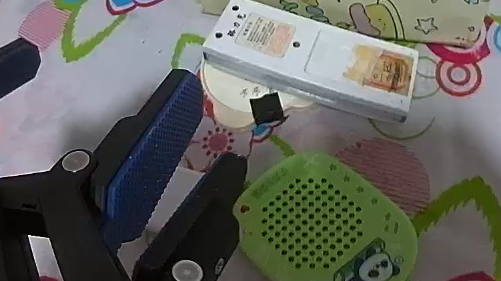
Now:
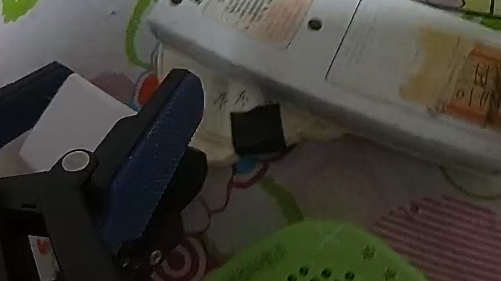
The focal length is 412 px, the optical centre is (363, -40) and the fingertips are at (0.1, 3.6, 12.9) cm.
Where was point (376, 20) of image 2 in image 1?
[328, 41]
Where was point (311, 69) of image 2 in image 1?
[296, 68]
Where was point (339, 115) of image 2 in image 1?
[311, 89]
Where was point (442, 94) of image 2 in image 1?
[365, 76]
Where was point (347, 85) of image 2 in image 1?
[315, 75]
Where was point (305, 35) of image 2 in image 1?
[291, 50]
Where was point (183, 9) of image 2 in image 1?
[224, 40]
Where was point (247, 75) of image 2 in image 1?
[263, 72]
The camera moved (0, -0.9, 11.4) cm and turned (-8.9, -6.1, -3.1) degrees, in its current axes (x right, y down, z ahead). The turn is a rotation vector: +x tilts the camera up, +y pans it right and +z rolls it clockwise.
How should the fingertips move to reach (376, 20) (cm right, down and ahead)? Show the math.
Same point in image 1: (328, 41)
Lens distortion: small
Corrected for the turn = (328, 41) rotated by (8.9, 6.1, 3.1) degrees = (370, -25)
Shift in y = -25 - 20 = -45 px
Pixels from centre = -25 - (-40) = 15 px
Depth = (focal length · move down - pixels from centre · move ahead) / shift = (412 · (-0.9) - 15 · 11.4) / (-45) = (-370.8 - 171) / (-45) = -541.8 / (-45) = 12.0 cm
Right of the camera = (x - centre x) · depth / focal length = (376 - 363) · 12.0 / 412 = 0.4 cm
Down from the camera = (y - centre y) · depth / focal length = (20 - (-40)) · 12.0 / 412 = 1.7 cm
Offset = (right, down, depth) - fingertips = (0.4, 1.7, 12.0) - (0.1, 3.6, 12.9) = (0.3, -1.9, -0.9) cm
Between the fingers? no
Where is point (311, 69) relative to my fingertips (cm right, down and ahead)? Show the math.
Same point in image 1: (296, 68)
Lens distortion: small
Corrected for the turn = (296, 68) rotated by (8.9, 6.1, 3.1) degrees = (338, -2)
Shift in y = -2 - 69 = -71 px
Pixels from centre = -2 - (-40) = 38 px
Depth = (focal length · move down - pixels from centre · move ahead) / shift = (412 · (-0.9) - 38 · 11.4) / (-71) = (-370.8 - 433.2) / (-71) = -804 / (-71) = 11.3 cm
Right of the camera = (x - centre x) · depth / focal length = (311 - 363) · 11.3 / 412 = -1.4 cm
Down from the camera = (y - centre y) · depth / focal length = (69 - (-40)) · 11.3 / 412 = 3.0 cm
Offset = (right, down, depth) - fingertips = (-1.4, 3.0, 11.3) - (0.1, 3.6, 12.9) = (-1.5, -0.6, -1.6) cm
Between the fingers? yes
